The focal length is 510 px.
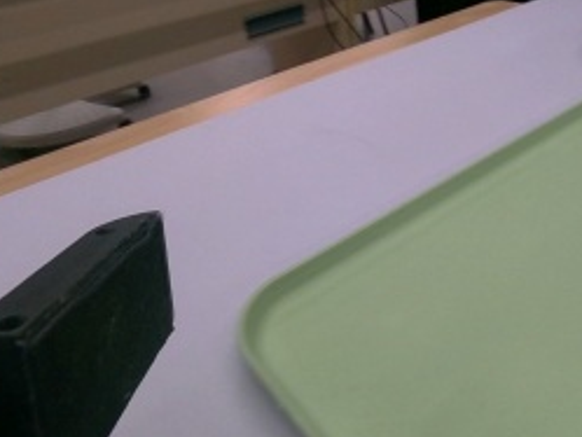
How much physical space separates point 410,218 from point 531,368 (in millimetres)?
108

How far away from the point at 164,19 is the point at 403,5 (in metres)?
0.793

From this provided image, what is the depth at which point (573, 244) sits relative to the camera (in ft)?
0.802

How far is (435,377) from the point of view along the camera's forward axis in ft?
0.658

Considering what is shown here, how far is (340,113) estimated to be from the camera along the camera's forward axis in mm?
413

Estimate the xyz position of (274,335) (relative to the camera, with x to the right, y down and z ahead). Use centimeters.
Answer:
(-0.7, 5.3, 23.4)

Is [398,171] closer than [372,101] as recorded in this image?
Yes

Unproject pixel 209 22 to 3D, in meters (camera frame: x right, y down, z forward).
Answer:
(-0.216, -0.529, 1.378)

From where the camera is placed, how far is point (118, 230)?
8.9 centimetres

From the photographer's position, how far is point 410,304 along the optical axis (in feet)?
0.765

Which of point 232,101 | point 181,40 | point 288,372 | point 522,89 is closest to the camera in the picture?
point 288,372

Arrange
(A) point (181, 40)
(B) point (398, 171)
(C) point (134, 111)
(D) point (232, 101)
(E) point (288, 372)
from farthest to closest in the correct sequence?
(C) point (134, 111) > (A) point (181, 40) > (D) point (232, 101) > (B) point (398, 171) > (E) point (288, 372)

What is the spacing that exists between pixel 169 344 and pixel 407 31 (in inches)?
20.31

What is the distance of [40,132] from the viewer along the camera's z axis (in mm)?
1395

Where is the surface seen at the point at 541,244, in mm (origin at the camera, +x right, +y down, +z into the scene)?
(129, 13, 249)

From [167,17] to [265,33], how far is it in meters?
0.286

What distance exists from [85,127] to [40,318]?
1.761 meters

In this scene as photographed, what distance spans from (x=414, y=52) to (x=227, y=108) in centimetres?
19.7

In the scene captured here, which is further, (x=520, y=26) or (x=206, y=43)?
(x=206, y=43)

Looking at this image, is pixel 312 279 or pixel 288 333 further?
pixel 312 279

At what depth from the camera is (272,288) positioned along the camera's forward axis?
0.247 metres

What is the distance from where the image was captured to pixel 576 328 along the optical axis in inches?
8.10

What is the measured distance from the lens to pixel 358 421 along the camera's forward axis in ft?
0.631
